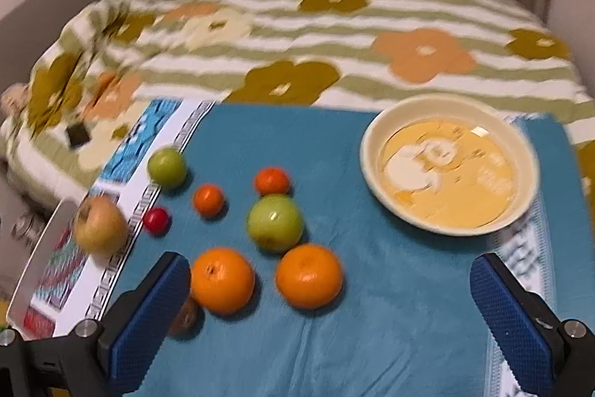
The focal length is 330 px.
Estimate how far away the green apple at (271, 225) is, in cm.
30.6
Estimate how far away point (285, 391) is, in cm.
23.0
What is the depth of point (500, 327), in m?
0.083
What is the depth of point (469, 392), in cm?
21.2
